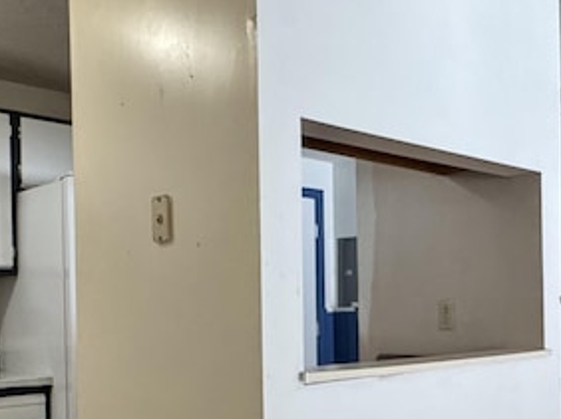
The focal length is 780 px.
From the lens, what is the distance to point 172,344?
193 centimetres

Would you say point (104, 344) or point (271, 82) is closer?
point (271, 82)

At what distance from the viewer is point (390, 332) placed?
9.43ft

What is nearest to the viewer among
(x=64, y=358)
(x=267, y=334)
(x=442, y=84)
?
(x=267, y=334)

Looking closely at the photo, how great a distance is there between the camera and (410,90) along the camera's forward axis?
2065mm

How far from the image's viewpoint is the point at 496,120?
7.62 ft

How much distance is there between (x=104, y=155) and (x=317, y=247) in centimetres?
363

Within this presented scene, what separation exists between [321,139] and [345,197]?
3836 millimetres

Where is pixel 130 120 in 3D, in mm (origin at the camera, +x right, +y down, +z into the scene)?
(-378, -222, 2132)

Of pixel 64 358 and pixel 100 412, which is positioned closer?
pixel 100 412

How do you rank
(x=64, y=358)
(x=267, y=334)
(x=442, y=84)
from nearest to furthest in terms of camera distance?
(x=267, y=334), (x=442, y=84), (x=64, y=358)

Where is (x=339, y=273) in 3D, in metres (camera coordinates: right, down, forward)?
(0.44, 0.48, 5.84)

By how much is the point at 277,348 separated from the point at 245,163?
41cm

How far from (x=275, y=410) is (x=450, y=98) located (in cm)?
102

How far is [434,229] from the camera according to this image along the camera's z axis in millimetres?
2790

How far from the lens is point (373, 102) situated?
6.43 ft

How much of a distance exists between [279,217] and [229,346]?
1.02ft

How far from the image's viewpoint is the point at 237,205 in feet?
5.78

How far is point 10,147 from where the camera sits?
3663 mm

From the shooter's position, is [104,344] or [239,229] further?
[104,344]

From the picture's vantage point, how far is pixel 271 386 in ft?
5.48

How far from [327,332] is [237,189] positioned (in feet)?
13.4

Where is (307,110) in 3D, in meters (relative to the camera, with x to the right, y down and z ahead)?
(0.07, -0.22, 1.82)
